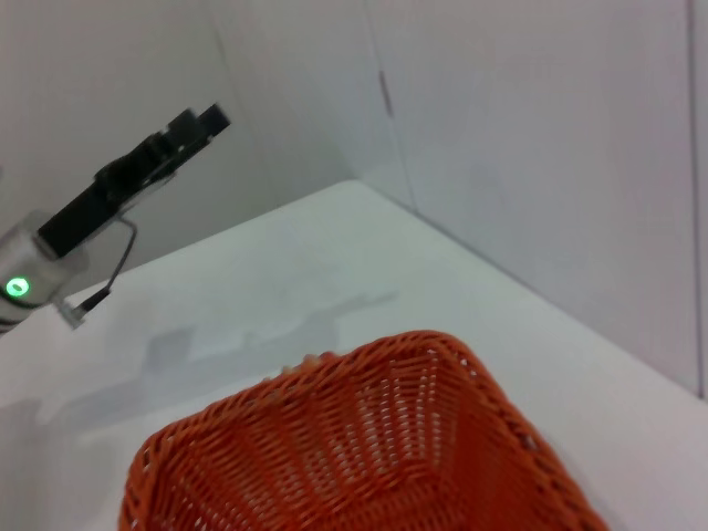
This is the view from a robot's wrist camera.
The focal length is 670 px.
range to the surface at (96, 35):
101.2cm.
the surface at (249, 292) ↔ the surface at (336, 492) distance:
34.7cm.
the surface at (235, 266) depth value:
80.1cm.
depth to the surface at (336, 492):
42.3cm.
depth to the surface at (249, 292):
73.3cm.
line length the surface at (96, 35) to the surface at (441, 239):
65.4cm.
